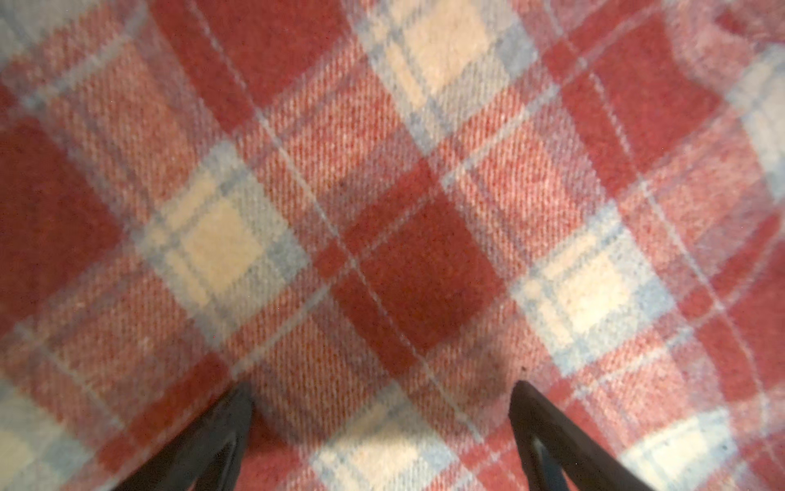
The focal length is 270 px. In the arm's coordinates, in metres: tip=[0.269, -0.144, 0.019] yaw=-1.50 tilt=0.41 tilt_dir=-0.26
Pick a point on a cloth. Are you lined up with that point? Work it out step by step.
Cloth: pixel (382, 208)
Going straight down, the gripper lands at: (379, 395)
Error right in the image ~ 0.001 m
Error up in the image ~ 0.061 m
Image right, in the arm's axes = (cos(yaw), sin(yaw)) = (cos(-1.50), sin(-1.50)) = (0.071, -0.997)
Image up, in the arm's axes = (-sin(yaw), cos(yaw)) = (0.997, 0.071)
Move = error right * image right + error up * image up = 0.001 * (0.071, -0.997) + 0.061 * (0.997, 0.071) = (0.061, 0.003) m
New position = tip + move = (0.269, -0.144) + (0.061, 0.003) = (0.330, -0.141) m
Distance to move = sqrt(0.061**2 + 0.003**2) = 0.061 m
Lined up (within 0.02 m)? 0.061 >= 0.02, so no
